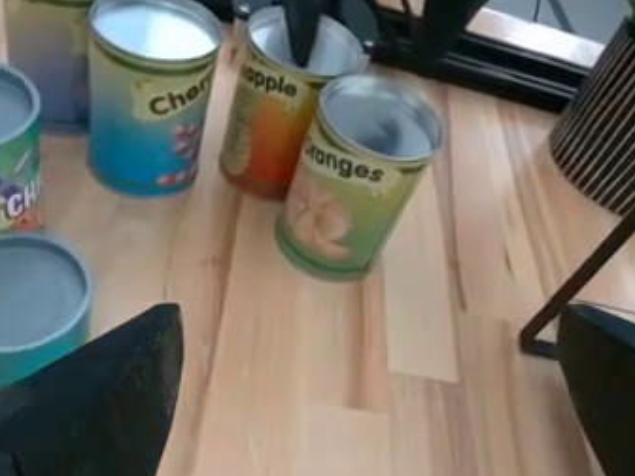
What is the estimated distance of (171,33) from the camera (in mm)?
319

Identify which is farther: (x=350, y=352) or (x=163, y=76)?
(x=350, y=352)

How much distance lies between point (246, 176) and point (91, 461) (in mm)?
316

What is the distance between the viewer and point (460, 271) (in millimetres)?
400

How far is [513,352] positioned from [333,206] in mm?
144

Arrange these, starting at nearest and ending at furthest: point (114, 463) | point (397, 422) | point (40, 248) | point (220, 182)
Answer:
1. point (114, 463)
2. point (40, 248)
3. point (397, 422)
4. point (220, 182)

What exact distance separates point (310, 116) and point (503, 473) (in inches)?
8.42

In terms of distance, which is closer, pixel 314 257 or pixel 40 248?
pixel 40 248

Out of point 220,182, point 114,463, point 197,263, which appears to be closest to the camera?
point 114,463

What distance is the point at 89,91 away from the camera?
33.7 centimetres

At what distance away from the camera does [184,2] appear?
0.337 metres

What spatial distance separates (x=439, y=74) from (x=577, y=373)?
48.4cm

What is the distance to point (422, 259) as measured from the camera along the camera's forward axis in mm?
398

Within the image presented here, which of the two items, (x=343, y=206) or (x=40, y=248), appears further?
(x=343, y=206)

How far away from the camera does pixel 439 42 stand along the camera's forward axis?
317mm

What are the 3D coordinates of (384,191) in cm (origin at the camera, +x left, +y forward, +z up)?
(-3.4, 31.1, 2.4)

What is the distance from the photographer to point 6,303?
271 millimetres

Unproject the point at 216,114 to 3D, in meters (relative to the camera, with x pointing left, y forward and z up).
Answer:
(0.072, 0.438, 0.089)

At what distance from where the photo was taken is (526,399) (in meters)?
0.348

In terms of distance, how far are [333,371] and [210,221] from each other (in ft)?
0.382

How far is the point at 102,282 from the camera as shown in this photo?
321 mm

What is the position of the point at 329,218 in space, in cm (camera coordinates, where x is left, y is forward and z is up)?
(-0.7, 33.1, 1.1)

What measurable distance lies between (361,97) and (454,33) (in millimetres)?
58
